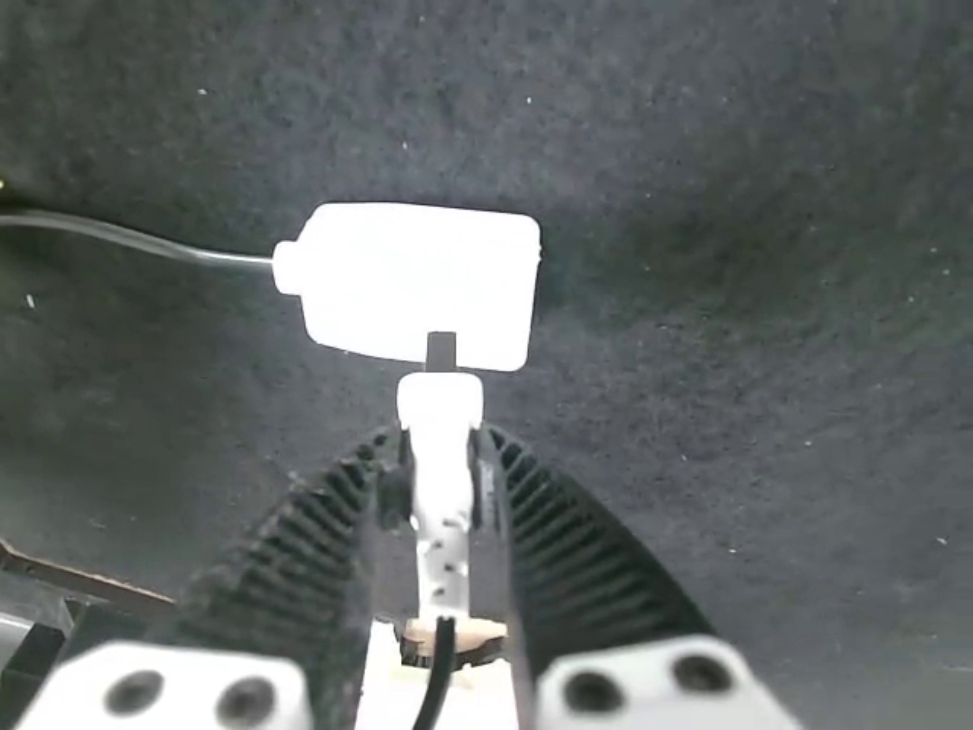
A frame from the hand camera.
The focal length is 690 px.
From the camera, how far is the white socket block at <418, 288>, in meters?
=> Approximately 0.139 meters
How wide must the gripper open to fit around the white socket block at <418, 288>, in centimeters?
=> Approximately 3.3 centimeters
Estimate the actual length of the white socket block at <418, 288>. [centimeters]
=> Approximately 5.5 centimeters
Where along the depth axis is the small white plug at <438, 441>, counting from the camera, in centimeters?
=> Approximately 12.9 centimeters
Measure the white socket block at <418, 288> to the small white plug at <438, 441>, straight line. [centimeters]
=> Approximately 3.2 centimeters
